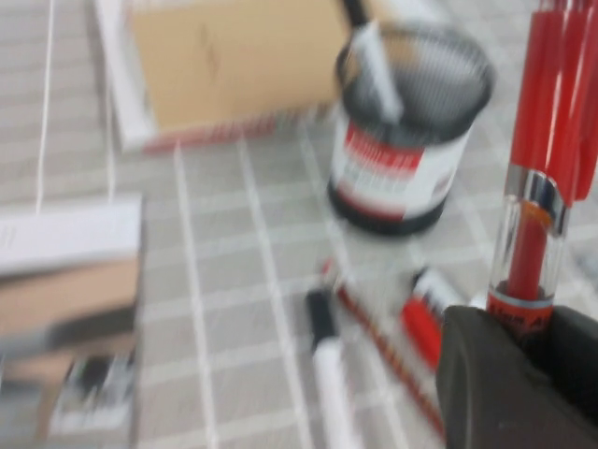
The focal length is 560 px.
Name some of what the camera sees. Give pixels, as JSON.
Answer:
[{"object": "black mesh pen holder", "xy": [410, 140]}]

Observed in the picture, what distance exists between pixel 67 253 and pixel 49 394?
0.10 m

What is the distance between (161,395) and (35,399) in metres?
0.07

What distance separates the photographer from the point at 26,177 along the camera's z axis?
1.389 feet

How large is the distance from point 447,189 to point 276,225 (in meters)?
0.12

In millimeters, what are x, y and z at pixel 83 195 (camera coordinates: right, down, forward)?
(-152, -26, 412)

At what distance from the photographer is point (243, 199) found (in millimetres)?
411

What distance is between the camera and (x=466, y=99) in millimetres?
332

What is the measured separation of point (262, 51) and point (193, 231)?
0.17m

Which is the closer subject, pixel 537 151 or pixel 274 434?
pixel 537 151

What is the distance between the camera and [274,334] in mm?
342

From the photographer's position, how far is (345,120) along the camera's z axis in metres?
0.33

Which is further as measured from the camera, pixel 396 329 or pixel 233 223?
pixel 233 223

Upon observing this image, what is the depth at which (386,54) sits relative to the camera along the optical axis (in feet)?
1.17

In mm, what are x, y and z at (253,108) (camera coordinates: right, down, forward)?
(-30, -94, 429)

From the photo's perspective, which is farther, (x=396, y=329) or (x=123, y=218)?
(x=123, y=218)

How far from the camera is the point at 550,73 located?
3.56 inches

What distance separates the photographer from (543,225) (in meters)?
0.10
